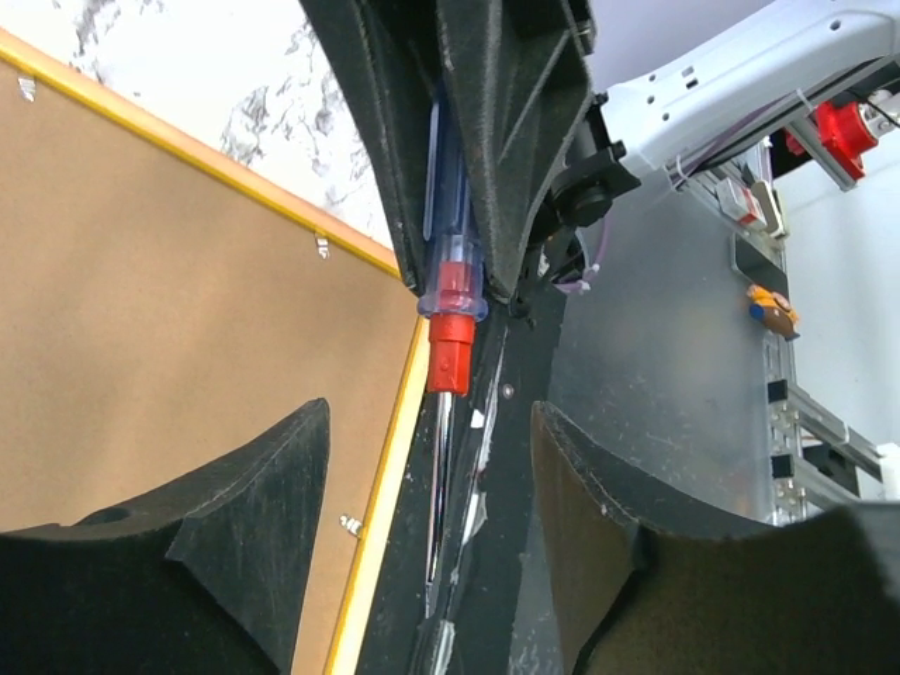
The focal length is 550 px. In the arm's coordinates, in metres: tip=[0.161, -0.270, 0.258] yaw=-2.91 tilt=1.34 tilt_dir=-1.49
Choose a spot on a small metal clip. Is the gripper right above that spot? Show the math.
Small metal clip: at (26, 83)
Spot straight below the gripper: (232, 511)
Error right in the image: about -0.164 m
Error up in the image: about 0.238 m
Image right, in the arm's axes = (cos(yaw), sin(yaw)) = (cos(-2.91), sin(-2.91)) = (-0.973, -0.230)
Image up, in the arm's axes = (-sin(yaw), cos(yaw)) = (0.230, -0.973)
Move = error right * image right + error up * image up = -0.164 * (-0.973, -0.230) + 0.238 * (0.230, -0.973) = (0.214, -0.194) m
Goal = tip + move = (0.161, -0.270) + (0.214, -0.194) = (0.375, -0.464) m
Length of the move = sqrt(0.214^2 + (-0.194)^2) = 0.289 m
Lined up (within 0.02 m)? 0.289 >= 0.02, so no
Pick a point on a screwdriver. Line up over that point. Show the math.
Screwdriver: at (454, 303)
Spot straight below the gripper: (232, 511)
Error right in the image: about 0.001 m
Error up in the image: about 0.030 m
Image right, in the arm's axes = (cos(yaw), sin(yaw)) = (cos(-2.91), sin(-2.91)) = (-0.973, -0.230)
Image up, in the arm's axes = (-sin(yaw), cos(yaw)) = (0.230, -0.973)
Move = error right * image right + error up * image up = 0.001 * (-0.973, -0.230) + 0.030 * (0.230, -0.973) = (0.006, -0.029) m
Goal = tip + move = (0.161, -0.270) + (0.006, -0.029) = (0.167, -0.299) m
Length of the move = sqrt(0.006^2 + (-0.029)^2) = 0.030 m
Lined up before moving (within 0.02 m)? 0.030 >= 0.02, so no
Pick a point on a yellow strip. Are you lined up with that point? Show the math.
Yellow strip: at (383, 502)
Spot straight below the gripper: (232, 511)
Error right in the image: about 0.095 m
Error up in the image: about 0.011 m
Image right, in the arm's axes = (cos(yaw), sin(yaw)) = (cos(-2.91), sin(-2.91)) = (-0.973, -0.230)
Image up, in the arm's axes = (-sin(yaw), cos(yaw)) = (0.230, -0.973)
Move = error right * image right + error up * image up = 0.095 * (-0.973, -0.230) + 0.011 * (0.230, -0.973) = (-0.090, -0.033) m
Goal = tip + move = (0.161, -0.270) + (-0.090, -0.033) = (0.071, -0.303) m
Length of the move = sqrt((-0.090)^2 + (-0.033)^2) = 0.096 m
Lined up (within 0.02 m)? 0.096 >= 0.02, so no
